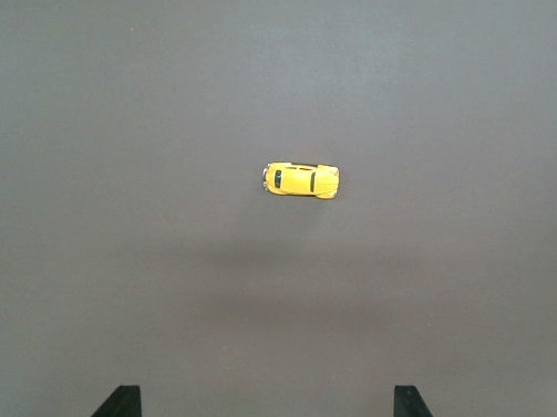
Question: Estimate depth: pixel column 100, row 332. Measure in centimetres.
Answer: 71.0

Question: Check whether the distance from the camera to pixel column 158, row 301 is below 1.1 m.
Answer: yep

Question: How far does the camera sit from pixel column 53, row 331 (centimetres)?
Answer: 71.7

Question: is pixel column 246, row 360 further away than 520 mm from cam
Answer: yep

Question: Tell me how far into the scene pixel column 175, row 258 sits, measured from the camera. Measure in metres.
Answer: 0.679

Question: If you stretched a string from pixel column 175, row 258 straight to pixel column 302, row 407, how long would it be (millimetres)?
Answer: 329

